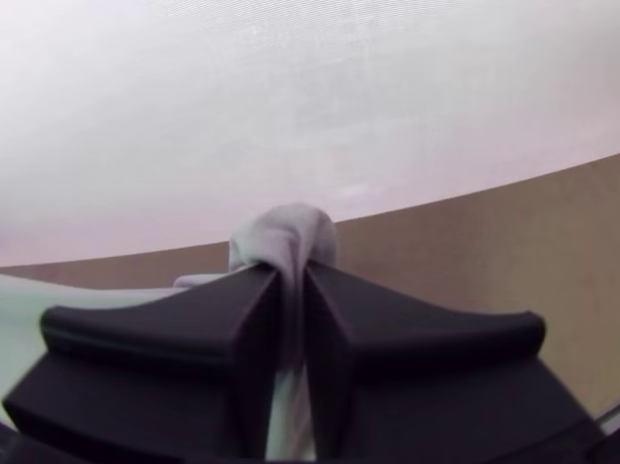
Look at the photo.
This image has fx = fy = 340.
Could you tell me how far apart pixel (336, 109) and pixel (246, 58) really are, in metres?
roughly 0.065 m
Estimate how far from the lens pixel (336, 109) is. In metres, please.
roughly 0.203 m
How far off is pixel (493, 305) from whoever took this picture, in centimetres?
roughly 17.6 cm
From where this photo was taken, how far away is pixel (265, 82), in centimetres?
roughly 18.4 cm
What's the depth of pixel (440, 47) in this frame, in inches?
roughly 6.8 in
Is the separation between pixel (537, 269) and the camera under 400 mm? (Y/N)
Y
